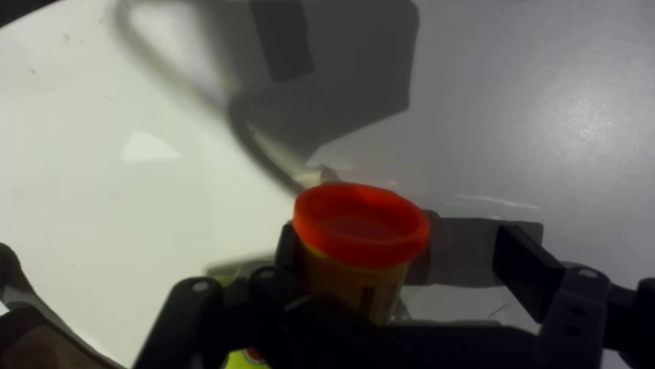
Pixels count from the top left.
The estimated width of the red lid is 5 centimeters.
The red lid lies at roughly 15 centimeters from the camera.
